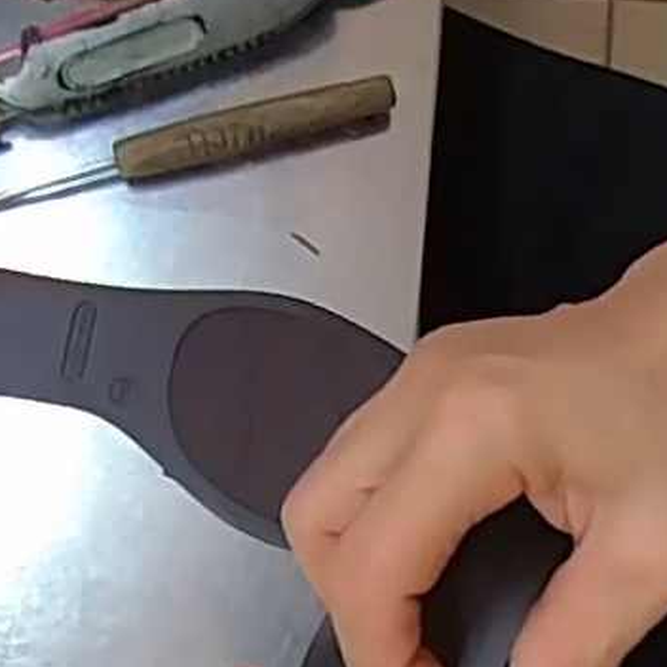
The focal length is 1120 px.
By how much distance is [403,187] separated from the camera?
1.361 feet

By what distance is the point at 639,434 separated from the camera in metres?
0.250

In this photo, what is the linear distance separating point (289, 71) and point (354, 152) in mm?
42

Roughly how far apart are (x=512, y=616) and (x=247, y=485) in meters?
0.123

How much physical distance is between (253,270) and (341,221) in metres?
0.038

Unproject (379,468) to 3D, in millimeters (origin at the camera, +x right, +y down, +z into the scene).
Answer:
(11, 32, 266)

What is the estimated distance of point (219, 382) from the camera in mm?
375

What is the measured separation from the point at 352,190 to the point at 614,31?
1072 millimetres

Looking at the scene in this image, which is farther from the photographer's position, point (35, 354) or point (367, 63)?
point (367, 63)

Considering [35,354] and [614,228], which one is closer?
[35,354]

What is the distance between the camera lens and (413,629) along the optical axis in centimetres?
24.2

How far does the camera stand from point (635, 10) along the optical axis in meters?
1.359

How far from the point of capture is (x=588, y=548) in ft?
0.837

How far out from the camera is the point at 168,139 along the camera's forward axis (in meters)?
0.383

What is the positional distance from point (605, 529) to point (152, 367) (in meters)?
0.174

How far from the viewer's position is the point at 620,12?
1.358m

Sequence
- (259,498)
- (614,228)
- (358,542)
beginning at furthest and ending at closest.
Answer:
1. (614,228)
2. (259,498)
3. (358,542)

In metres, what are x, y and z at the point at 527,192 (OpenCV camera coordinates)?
(0.092, -0.067, 0.535)

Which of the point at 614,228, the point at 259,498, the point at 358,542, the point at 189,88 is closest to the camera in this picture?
the point at 358,542

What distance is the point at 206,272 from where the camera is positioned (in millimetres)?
385

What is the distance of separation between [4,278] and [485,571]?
20.2 centimetres

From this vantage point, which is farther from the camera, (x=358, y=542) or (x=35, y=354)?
(x=35, y=354)

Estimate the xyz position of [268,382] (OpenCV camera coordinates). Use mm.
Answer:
(-22, 16, 376)
